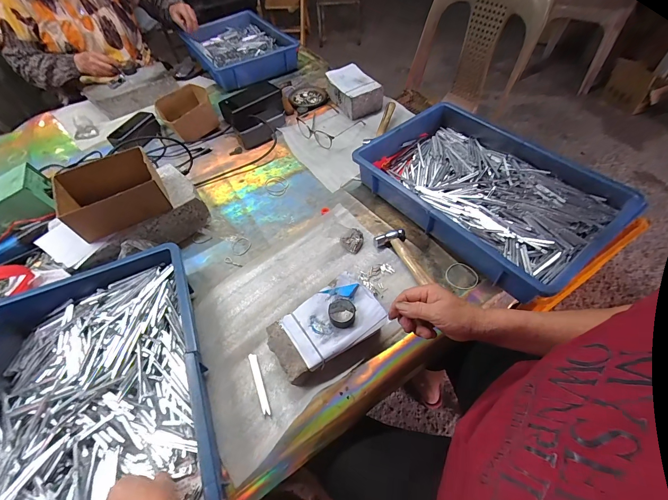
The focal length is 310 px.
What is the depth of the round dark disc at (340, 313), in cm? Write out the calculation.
Edges: (342, 297), (342, 329)
Actual span ≈ 4.7 cm
Apparent span = 329 - 297 = 32 px
Distance = focal length · actual span / apparent span = 310 · 4.7 / 32 = 45.5 cm
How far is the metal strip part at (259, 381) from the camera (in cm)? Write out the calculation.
Edges: (251, 353), (268, 417)
Actual span ≈ 9.8 cm
Apparent span = √((268 - 251)² + (417 - 353)²) = 66 px
Distance = focal length · actual span / apparent span = 310 · 9.8 / 66 = 46.0 cm
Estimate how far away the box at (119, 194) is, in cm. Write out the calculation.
Edges: (56, 216), (158, 174)
Actual span ≈ 19.8 cm
Apparent span = √((158 - 56)² + (216 - 174)²) = 110 px
Distance = focal length · actual span / apparent span = 310 · 19.8 / 110 = 55.8 cm
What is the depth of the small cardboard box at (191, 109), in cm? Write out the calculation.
Edges: (174, 90), (199, 139)
Actual span ≈ 15.2 cm
Apparent span = √((199 - 174)² + (139 - 90)²) = 55 px
Distance = focal length · actual span / apparent span = 310 · 15.2 / 55 = 85.7 cm
